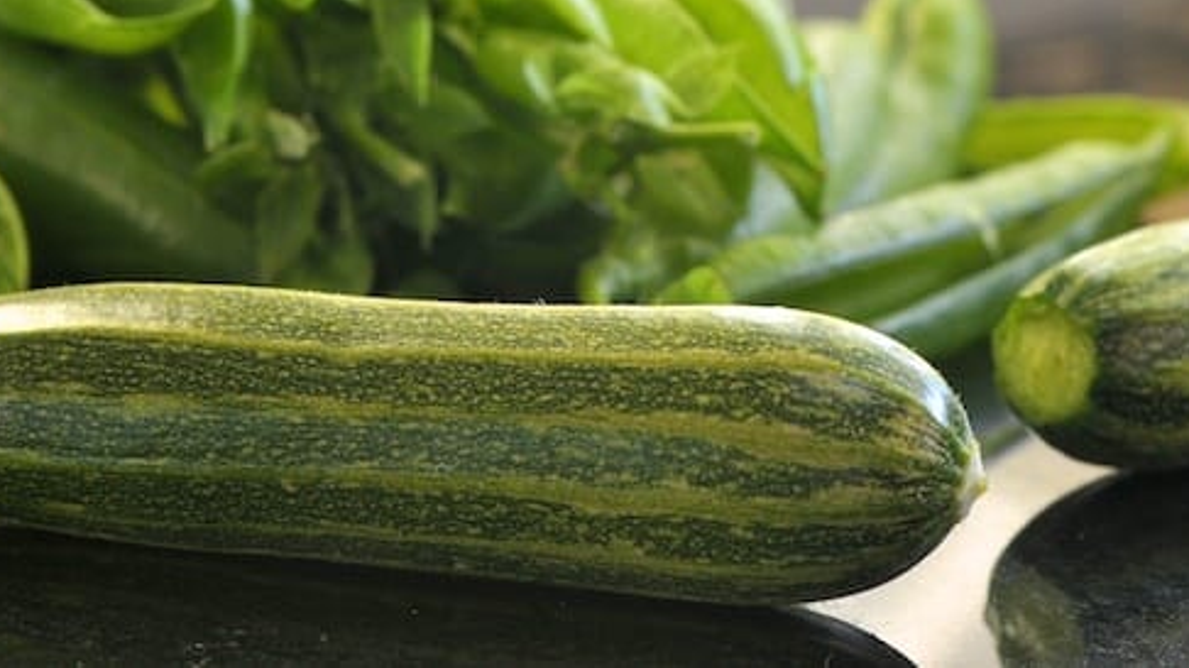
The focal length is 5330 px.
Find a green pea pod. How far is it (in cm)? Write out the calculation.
Location: (901, 238)
Edge pixels: (656, 297), (1131, 165)
Apparent span = sqrt((1131 - 656)^2 + (297 - 165)^2) = 493 px
True span ≈ 6.7 cm
Depth = focal length * true span / apparent span = 5330 * 6.7 / 493 = 72.4 cm
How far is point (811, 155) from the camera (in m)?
0.716
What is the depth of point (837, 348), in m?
0.629
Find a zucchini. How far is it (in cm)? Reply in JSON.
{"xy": [365, 429], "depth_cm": 63.6}
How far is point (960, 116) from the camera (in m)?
0.793
